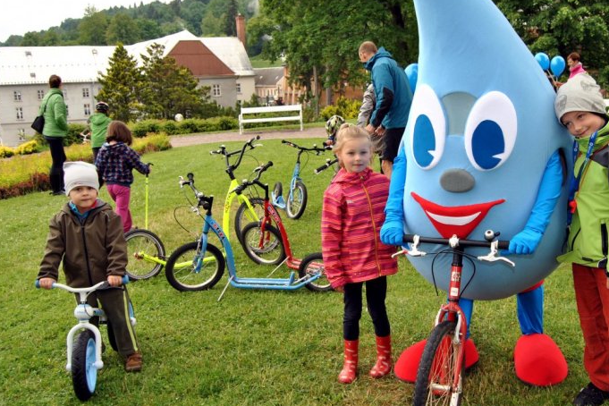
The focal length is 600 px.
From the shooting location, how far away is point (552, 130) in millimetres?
3303

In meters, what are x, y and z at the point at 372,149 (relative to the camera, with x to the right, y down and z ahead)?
(0.46, -0.36, 4.10)

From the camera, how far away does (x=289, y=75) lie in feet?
167

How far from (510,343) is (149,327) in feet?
10.1

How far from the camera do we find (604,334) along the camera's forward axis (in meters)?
3.53

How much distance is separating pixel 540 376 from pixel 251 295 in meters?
3.01

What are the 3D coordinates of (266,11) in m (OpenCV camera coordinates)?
(-1.26, -6.30, 19.70)

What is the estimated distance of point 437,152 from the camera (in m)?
3.30

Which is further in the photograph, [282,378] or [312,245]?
[312,245]

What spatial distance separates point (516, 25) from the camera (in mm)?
19397

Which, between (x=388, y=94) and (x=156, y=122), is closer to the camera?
(x=388, y=94)

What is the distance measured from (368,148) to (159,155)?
48.6 ft

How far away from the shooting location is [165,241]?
851 centimetres

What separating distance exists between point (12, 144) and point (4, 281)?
66534mm

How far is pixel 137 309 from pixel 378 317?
109 inches

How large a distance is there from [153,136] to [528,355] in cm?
1840

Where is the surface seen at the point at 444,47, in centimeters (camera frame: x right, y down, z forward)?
(76, -84, 322)

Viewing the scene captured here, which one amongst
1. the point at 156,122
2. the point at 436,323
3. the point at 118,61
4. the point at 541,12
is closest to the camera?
the point at 436,323

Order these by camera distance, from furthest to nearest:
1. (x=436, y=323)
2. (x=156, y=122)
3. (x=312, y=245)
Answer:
(x=156, y=122) → (x=312, y=245) → (x=436, y=323)

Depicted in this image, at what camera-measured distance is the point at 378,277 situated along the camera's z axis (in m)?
4.01

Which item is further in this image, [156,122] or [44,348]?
[156,122]

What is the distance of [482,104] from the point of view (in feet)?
10.4

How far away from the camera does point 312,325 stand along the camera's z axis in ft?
17.1
